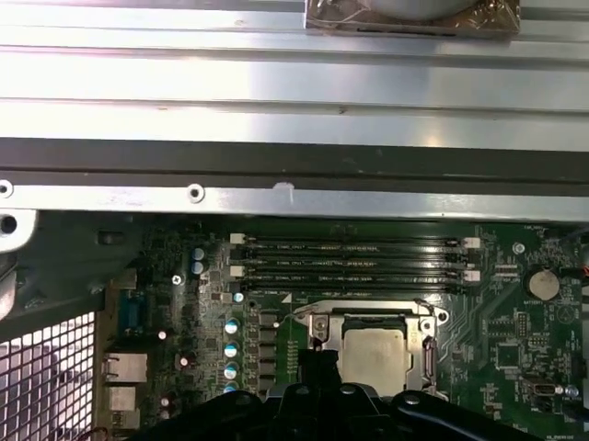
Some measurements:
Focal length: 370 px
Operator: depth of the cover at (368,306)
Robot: 23.9 cm
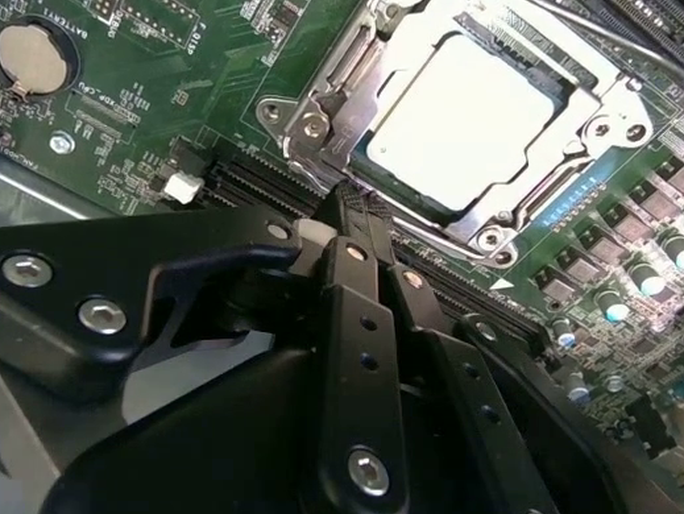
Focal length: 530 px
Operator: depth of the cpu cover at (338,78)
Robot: 14.5 cm
